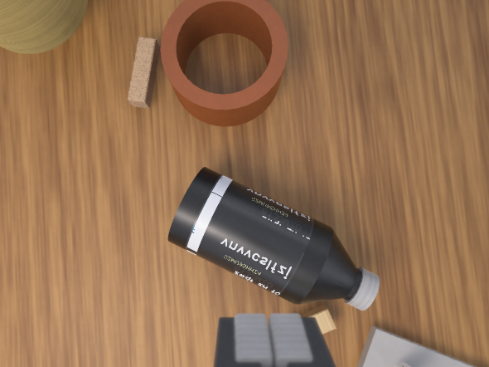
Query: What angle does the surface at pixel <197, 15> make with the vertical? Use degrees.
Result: Roughly 1 degree.
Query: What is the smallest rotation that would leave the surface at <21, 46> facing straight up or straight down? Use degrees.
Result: Roughly 80 degrees.
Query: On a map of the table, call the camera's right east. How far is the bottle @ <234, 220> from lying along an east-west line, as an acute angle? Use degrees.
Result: Roughly 26 degrees.
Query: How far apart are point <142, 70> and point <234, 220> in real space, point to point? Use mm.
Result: Roughly 162 mm.
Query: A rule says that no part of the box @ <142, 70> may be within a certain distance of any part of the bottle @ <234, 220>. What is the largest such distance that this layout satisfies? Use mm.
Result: Roughly 82 mm.
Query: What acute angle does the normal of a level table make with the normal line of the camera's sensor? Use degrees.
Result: Roughly 7 degrees.
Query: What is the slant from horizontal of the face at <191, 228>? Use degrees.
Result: Roughly 26 degrees.
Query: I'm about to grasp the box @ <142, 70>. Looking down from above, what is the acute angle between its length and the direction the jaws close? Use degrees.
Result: Roughly 81 degrees.
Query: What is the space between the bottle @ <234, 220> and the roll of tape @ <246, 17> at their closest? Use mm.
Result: Roughly 44 mm.
